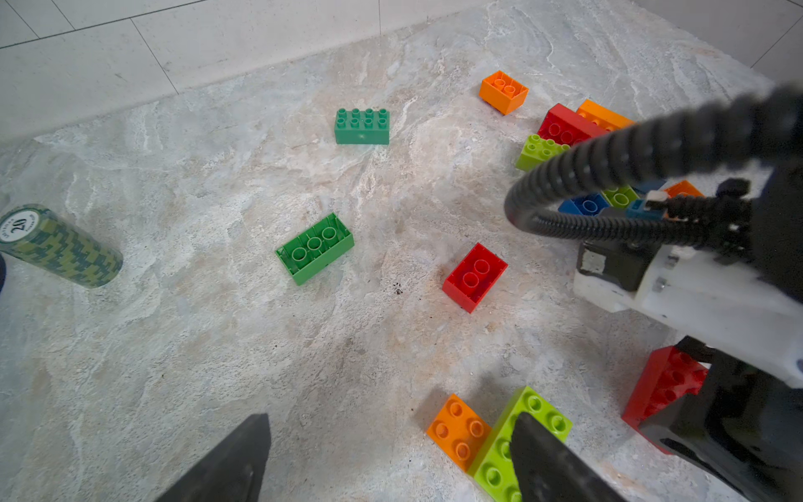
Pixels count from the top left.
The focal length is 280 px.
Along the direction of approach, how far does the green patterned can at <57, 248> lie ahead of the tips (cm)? around 13.6 centimeters
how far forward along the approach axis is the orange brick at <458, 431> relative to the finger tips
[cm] around 5.7 centimeters
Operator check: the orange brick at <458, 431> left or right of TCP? right
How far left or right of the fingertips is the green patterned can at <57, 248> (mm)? 258 millimeters left
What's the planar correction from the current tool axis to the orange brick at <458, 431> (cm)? 4.5 centimeters right; 9.0 centimeters down
